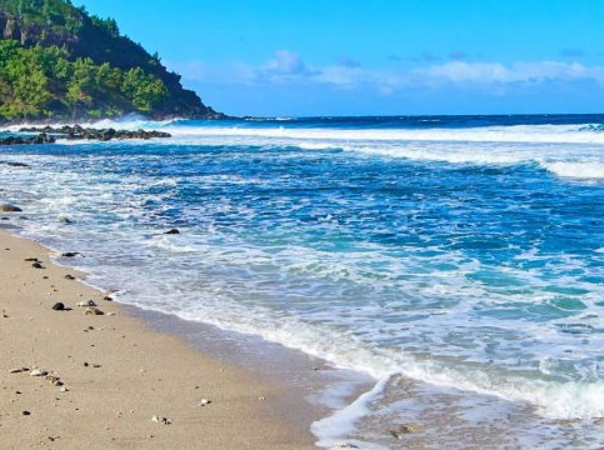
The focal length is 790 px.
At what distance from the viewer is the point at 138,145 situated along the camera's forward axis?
53646 mm

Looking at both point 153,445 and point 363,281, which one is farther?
point 363,281

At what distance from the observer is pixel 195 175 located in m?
28.9

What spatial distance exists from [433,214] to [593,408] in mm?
11861

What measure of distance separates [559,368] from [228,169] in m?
26.5

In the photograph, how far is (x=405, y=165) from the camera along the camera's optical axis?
32.6 meters

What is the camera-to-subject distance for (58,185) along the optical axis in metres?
24.7

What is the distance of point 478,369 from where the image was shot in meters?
6.07

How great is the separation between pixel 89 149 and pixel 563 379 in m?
45.2

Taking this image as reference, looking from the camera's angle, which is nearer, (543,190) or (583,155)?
(543,190)

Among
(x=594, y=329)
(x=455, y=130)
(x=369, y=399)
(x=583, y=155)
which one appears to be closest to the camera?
(x=369, y=399)

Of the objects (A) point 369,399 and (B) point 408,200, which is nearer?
(A) point 369,399

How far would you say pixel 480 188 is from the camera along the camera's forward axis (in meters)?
22.4

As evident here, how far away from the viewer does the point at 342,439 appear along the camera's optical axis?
4847 millimetres

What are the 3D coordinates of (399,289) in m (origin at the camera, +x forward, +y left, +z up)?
(9.27, -1.16, -0.76)

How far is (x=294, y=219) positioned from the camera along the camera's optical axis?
16.5m

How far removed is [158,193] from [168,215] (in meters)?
5.23

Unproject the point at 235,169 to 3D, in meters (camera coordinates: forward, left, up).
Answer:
(31.73, 2.52, 2.13)

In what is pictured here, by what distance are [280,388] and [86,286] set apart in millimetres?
4619

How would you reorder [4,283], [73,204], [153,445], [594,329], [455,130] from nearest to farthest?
1. [153,445]
2. [594,329]
3. [4,283]
4. [73,204]
5. [455,130]

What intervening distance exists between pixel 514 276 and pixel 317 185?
14.6m

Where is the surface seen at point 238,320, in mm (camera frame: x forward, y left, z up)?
(8048, 630, -972)

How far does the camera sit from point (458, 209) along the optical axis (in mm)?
17670
